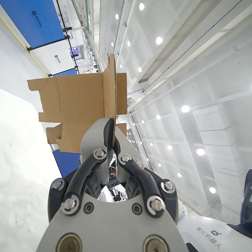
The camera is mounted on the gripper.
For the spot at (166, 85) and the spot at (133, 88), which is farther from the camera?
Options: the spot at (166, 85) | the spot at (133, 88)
the spot at (133, 88)
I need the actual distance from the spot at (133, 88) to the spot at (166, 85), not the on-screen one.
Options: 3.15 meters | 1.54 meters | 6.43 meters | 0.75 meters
1.54 meters
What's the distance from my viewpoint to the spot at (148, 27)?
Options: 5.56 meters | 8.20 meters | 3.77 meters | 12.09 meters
3.77 meters
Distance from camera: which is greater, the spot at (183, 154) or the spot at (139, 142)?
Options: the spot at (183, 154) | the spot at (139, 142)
the spot at (139, 142)
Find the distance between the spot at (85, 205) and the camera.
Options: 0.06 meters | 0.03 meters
0.06 meters
